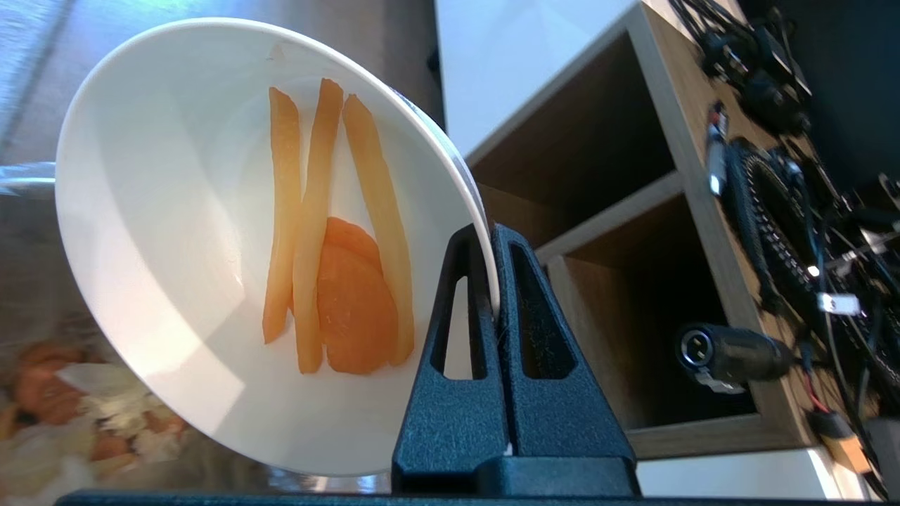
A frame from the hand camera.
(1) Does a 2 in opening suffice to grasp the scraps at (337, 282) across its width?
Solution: yes
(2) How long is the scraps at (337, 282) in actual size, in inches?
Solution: 2.0
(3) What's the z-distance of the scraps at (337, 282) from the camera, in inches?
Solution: 5.7
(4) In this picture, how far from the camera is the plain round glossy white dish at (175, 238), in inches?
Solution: 5.5
